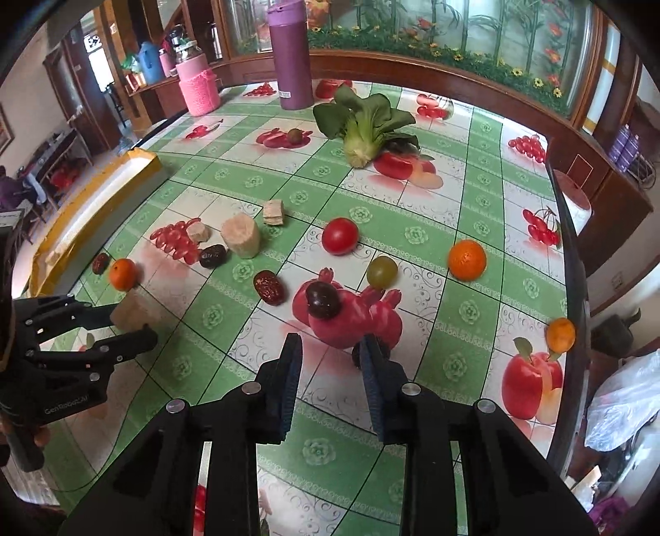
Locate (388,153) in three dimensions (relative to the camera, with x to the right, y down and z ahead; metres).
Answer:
(0.080, -0.161, 0.301)

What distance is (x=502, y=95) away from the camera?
647 millimetres

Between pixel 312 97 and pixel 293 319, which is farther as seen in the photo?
pixel 312 97

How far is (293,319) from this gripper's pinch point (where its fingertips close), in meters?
0.07

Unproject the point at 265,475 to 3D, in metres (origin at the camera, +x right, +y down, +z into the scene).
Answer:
(-0.044, 0.139, 0.132)

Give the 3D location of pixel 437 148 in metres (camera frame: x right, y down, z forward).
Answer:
(0.158, -0.184, 0.310)

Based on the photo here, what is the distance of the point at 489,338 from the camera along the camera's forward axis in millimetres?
174

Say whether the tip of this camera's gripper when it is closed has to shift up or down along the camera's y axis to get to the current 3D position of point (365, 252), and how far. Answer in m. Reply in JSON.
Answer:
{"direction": "up", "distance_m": 0.057}

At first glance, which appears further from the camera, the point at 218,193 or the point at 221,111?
the point at 221,111

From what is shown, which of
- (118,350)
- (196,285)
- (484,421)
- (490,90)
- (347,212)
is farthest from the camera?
(490,90)

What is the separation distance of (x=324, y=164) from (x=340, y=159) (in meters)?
0.02

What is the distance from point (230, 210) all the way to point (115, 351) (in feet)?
0.62

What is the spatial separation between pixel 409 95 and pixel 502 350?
43.1 centimetres

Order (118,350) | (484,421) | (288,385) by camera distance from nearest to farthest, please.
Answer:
(484,421), (288,385), (118,350)

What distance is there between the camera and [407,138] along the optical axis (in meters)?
0.27

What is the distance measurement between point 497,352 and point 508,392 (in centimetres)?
3.6

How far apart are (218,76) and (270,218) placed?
1476 millimetres

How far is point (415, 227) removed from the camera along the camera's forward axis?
23.4 centimetres

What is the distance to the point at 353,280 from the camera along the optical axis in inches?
8.19

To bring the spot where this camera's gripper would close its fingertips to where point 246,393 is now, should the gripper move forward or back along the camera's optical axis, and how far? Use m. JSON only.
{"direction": "back", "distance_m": 0.055}

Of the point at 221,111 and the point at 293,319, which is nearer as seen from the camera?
the point at 293,319

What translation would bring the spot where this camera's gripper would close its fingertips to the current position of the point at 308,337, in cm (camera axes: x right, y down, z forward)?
(-1.5, 1.0, 5.6)

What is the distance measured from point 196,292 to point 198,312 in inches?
0.80

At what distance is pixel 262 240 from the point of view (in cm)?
23.3

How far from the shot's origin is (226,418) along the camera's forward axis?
2.42 inches

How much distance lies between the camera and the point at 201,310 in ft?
0.66

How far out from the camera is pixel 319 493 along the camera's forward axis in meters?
0.12
